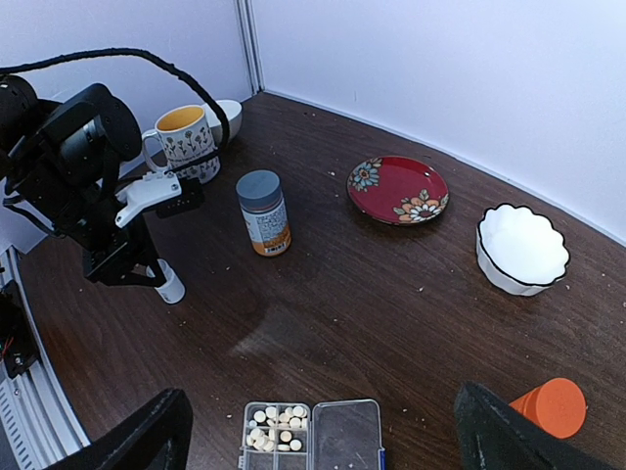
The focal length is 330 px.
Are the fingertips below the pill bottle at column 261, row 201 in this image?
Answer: Yes
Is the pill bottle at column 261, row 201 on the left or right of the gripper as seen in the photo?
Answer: Left
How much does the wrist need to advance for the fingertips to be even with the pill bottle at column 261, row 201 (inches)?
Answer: Approximately 11.3 inches
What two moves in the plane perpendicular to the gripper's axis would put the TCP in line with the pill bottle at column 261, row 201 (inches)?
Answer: Left 2.6 inches, then down 1.1 inches
